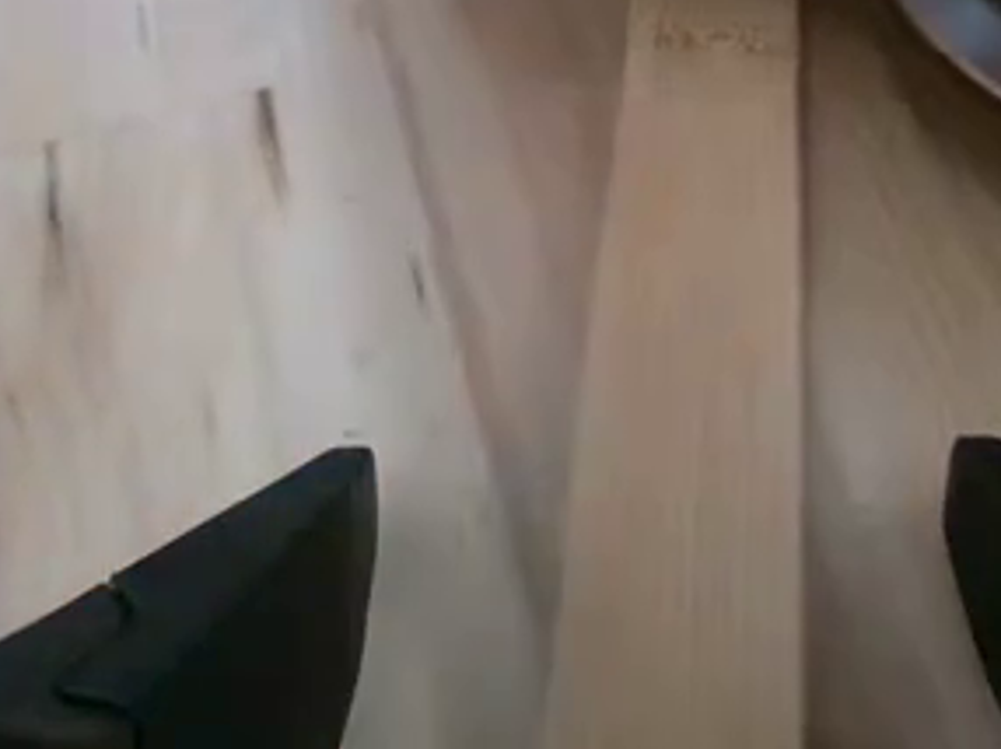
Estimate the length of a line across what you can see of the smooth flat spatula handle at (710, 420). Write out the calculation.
Actual span ~ 2.2 cm
Edges: (579, 420), (803, 420)
Span in the image = 803 - 579 = 224 px
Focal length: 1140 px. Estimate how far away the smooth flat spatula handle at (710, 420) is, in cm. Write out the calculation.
Distance from the camera = focal length * actual span / span in the image = 1140 * 2.2 / 224 = 11.2 cm
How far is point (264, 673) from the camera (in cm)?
7.6
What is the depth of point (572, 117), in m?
0.134
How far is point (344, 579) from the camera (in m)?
0.093
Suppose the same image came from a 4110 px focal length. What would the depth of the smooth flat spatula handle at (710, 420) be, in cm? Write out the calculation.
Distance from the camera = focal length * actual span / span in the image = 4110 * 2.2 / 224 = 40.4 cm
